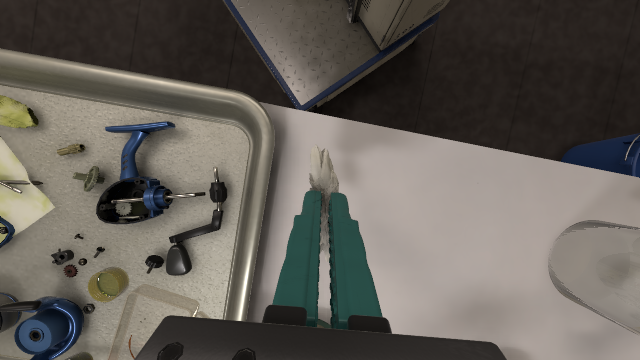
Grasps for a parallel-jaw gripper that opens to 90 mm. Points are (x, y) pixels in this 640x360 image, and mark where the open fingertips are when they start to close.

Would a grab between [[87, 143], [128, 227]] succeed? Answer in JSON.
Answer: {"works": false, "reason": "slips"}

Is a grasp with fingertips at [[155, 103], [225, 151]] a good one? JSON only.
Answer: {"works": false, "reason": "slips"}

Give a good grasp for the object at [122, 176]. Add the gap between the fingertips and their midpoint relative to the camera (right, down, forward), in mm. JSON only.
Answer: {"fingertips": [[113, 167], [183, 213]], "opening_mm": 80, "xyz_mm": [-167, 10, 228]}

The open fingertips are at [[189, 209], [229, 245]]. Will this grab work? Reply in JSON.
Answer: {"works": true}

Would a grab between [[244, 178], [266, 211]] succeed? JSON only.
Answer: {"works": false, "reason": "misses"}

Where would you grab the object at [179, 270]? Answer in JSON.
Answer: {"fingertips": [[192, 212], [215, 244]]}

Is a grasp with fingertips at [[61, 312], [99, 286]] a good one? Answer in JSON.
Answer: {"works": false, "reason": "finger_hits_object"}

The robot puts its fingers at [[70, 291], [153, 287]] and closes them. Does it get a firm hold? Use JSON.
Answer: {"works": false, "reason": "blocked"}

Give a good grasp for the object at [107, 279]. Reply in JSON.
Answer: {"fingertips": [[112, 307], [115, 256]]}

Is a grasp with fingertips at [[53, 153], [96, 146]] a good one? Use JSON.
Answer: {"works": true}

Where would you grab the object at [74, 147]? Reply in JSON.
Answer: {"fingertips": [[53, 150], [96, 150]]}

